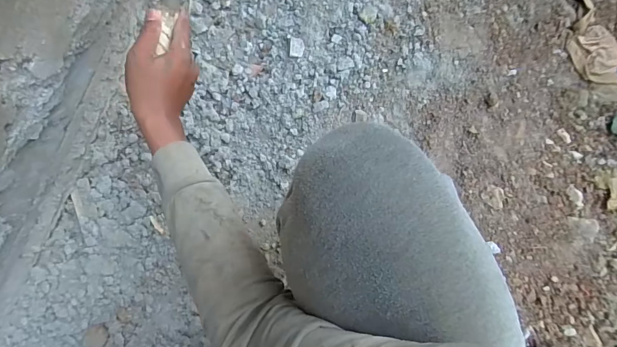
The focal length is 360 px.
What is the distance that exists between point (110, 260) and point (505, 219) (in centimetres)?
69.0

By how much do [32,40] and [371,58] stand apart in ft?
1.590

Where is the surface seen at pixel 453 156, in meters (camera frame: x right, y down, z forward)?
(0.252, -0.030, 0.660)

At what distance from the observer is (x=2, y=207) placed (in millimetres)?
468

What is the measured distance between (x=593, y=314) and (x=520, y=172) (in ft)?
0.902

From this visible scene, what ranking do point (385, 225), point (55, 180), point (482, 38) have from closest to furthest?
1. point (385, 225)
2. point (55, 180)
3. point (482, 38)

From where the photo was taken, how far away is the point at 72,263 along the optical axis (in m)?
0.604

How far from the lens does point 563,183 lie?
66.3 centimetres

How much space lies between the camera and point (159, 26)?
0.421 m

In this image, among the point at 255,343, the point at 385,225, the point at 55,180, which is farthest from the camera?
the point at 55,180

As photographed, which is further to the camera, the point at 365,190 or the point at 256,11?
the point at 256,11

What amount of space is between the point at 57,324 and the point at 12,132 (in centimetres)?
37.4

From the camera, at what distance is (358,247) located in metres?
0.256

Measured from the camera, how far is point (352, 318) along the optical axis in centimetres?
28.2

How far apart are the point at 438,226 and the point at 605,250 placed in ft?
1.931

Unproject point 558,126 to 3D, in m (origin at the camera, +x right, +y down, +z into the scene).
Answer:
(0.426, -0.080, 0.659)

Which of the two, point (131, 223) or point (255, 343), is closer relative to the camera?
point (255, 343)

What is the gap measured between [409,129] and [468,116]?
0.106m

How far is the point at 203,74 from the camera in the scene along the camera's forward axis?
24.60 inches

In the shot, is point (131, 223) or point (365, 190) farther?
point (131, 223)

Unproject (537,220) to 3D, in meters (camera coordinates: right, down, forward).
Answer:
(0.393, 0.081, 0.659)

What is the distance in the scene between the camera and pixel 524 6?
0.659 meters

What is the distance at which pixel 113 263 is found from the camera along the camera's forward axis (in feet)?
1.970
